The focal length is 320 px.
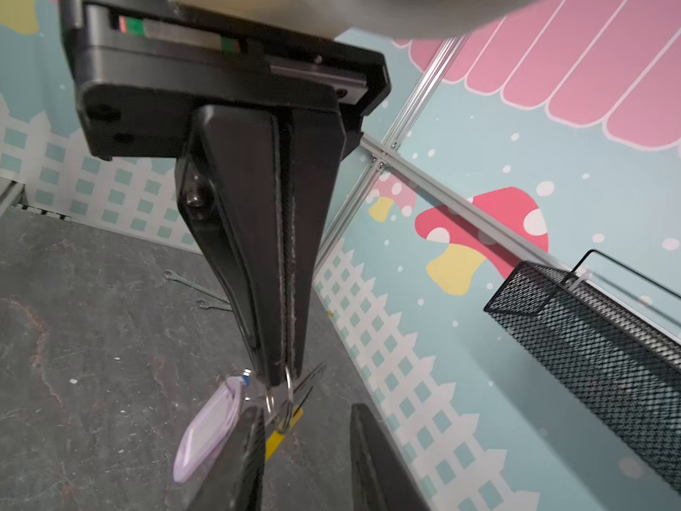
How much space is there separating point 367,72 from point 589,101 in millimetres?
666

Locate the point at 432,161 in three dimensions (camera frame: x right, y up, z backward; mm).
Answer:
(222, 221, -809)

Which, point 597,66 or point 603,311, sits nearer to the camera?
point 603,311

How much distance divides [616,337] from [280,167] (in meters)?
0.538

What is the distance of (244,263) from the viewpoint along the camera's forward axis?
0.301ft

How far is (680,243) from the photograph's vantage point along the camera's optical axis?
48.3 centimetres

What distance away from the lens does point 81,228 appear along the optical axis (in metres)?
0.577

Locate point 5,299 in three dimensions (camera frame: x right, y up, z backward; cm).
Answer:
(-46.5, -5.7, -39.3)

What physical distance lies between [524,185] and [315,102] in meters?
0.653

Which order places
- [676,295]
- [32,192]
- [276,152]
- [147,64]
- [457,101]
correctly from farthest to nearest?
1. [457,101]
2. [32,192]
3. [676,295]
4. [276,152]
5. [147,64]

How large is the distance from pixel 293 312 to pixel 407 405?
682 mm

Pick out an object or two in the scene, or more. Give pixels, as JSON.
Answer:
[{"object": "lilac plastic tag", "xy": [208, 427]}]

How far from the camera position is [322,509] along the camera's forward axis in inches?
17.93

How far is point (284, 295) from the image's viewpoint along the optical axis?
0.099 m

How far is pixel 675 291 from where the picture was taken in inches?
18.60

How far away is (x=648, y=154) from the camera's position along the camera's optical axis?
1.732ft

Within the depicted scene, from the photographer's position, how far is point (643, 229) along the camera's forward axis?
0.512 metres

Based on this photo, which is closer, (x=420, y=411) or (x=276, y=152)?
(x=276, y=152)
